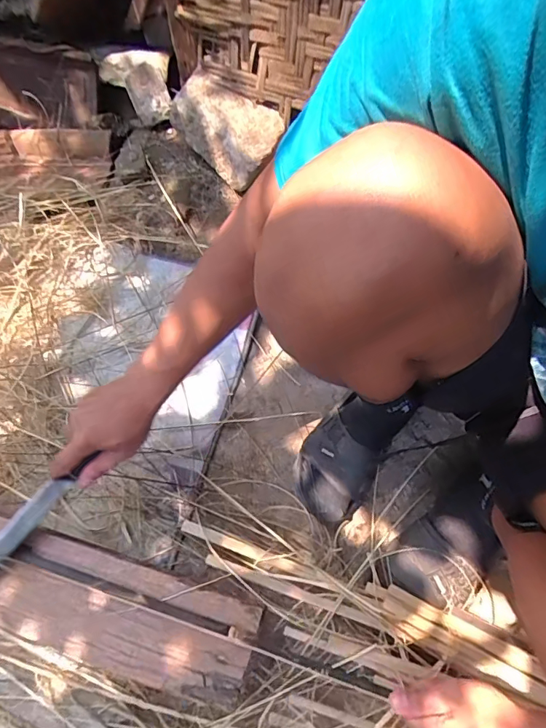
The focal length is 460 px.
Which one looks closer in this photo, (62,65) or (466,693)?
(466,693)

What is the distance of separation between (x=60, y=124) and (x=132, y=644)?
1.037m

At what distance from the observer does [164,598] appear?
51.5 cm

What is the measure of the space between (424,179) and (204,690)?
0.527 metres

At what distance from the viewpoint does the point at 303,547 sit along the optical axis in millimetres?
620

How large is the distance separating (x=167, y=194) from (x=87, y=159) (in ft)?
0.728

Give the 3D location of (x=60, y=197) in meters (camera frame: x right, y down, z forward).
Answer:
(-0.372, -0.291, 0.800)

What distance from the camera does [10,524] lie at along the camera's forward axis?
1.801 feet

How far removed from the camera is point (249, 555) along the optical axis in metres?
0.579

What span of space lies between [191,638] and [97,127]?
0.953 m

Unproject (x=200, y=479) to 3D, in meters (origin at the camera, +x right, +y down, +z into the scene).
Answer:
(-0.103, 0.164, 0.652)

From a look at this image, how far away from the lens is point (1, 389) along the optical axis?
68.2cm

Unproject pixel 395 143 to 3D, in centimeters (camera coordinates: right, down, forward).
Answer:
(5.8, -10.4, 21.6)

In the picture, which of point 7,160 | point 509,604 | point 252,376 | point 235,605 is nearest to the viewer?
point 235,605

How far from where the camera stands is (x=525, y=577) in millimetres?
326

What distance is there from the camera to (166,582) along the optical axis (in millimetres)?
522

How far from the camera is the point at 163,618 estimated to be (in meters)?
0.504

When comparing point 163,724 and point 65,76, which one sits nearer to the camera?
point 163,724

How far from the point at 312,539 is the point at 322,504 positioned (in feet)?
0.180

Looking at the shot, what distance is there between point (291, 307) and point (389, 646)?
0.476 metres

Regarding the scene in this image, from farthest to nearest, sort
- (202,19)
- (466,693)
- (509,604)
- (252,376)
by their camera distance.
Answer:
(202,19) → (252,376) → (509,604) → (466,693)

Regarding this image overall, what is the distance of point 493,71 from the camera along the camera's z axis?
20.1 cm

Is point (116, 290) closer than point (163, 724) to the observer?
No
